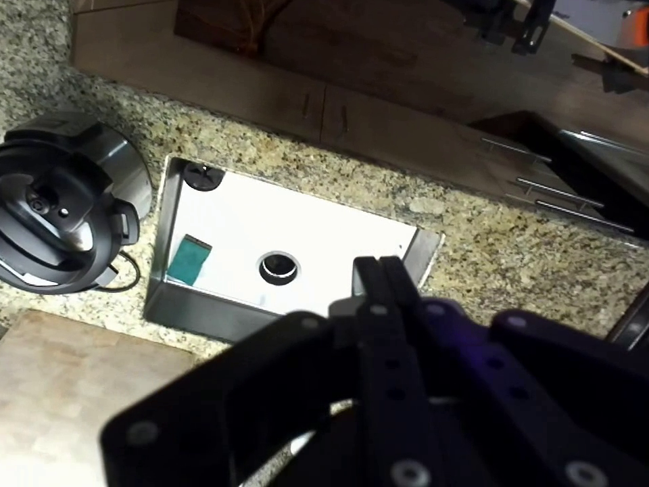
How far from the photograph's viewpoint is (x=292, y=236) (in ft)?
3.383

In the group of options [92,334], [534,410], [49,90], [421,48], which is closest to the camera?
[534,410]

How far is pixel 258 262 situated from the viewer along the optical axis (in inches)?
41.92

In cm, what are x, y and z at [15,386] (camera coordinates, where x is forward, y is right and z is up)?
(89.5, -58.2, -26.9)

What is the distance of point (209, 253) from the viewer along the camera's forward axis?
3.471ft

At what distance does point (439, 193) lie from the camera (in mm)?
857

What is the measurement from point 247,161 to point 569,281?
24.29 inches

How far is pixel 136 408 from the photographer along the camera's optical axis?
0.091m

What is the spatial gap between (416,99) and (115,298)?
1114 mm

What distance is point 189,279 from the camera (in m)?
1.091

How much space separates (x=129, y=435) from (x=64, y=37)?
2.871 feet

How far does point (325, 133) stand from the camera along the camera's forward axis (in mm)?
917

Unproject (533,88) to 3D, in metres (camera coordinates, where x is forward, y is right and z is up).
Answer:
(1.603, 0.649, 0.484)

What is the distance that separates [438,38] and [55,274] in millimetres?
1307

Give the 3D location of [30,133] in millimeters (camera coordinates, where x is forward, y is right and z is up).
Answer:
(689, -425, 159)

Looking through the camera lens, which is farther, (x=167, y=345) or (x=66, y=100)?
(x=167, y=345)

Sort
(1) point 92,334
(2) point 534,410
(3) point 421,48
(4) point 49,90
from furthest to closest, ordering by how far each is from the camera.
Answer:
1. (3) point 421,48
2. (1) point 92,334
3. (4) point 49,90
4. (2) point 534,410

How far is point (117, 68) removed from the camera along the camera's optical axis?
2.864 ft

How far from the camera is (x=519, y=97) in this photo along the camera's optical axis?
161.7cm

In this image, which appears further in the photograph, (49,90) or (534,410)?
(49,90)

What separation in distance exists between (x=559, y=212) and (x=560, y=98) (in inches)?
34.98

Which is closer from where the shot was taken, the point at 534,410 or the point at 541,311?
the point at 534,410

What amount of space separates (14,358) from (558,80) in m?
1.654
